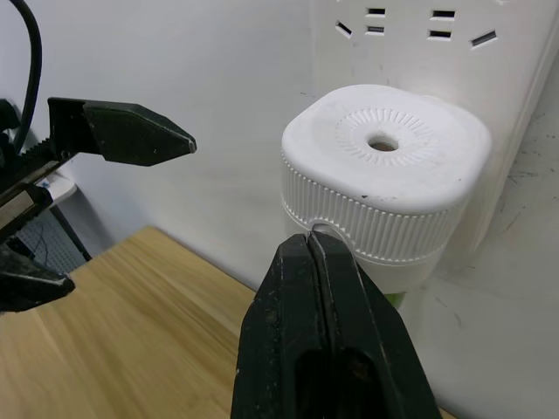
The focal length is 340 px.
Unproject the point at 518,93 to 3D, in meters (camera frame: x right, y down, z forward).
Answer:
(0.082, -0.041, 0.117)

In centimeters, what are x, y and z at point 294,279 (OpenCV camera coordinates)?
(0.3, 1.4, 7.2)

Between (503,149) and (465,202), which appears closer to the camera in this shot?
(465,202)

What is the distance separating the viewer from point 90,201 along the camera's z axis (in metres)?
0.796

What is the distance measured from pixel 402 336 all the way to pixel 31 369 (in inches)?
17.69

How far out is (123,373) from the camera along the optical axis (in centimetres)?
34.0

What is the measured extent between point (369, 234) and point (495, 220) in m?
0.116

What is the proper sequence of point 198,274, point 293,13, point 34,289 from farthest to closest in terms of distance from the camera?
point 198,274 > point 293,13 > point 34,289

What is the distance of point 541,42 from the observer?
106 mm

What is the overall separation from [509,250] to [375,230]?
0.420 ft

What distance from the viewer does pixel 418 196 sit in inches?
3.26

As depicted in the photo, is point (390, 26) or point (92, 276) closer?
point (390, 26)

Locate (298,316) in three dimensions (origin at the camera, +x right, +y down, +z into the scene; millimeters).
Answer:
(3, 19, 63)

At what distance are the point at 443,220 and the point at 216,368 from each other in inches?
11.78

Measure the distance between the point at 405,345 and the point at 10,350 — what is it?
0.499 metres

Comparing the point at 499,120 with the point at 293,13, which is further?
the point at 293,13

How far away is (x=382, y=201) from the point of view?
8.4cm

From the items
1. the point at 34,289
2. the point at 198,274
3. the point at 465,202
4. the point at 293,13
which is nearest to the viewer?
the point at 465,202

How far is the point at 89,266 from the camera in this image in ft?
1.632

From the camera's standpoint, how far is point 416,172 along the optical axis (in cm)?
8.9

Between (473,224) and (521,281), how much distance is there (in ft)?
0.193

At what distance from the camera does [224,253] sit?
1.426 ft

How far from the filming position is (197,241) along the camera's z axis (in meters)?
0.473
